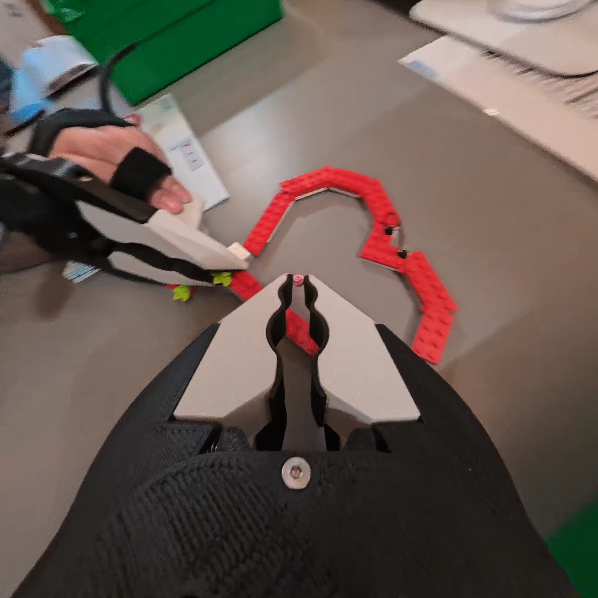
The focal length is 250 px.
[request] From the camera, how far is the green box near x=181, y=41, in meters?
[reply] 0.338m.
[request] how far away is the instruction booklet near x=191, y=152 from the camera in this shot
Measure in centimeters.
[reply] 29.2cm.
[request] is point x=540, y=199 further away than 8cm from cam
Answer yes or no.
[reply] Yes.
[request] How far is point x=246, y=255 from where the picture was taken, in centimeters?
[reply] 20.3cm.
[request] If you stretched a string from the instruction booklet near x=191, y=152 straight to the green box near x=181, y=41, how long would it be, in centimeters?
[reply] 18.4cm.
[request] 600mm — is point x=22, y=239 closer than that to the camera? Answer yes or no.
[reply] Yes.
